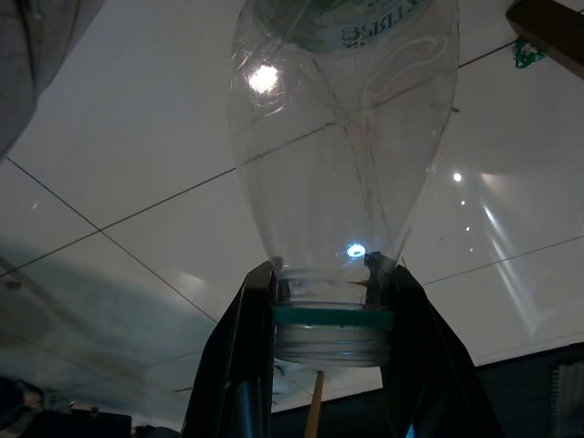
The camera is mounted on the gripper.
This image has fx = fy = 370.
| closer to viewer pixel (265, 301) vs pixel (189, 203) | pixel (265, 301) |
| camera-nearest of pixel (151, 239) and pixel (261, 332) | pixel (261, 332) |
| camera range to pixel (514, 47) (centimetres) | 60.0 |
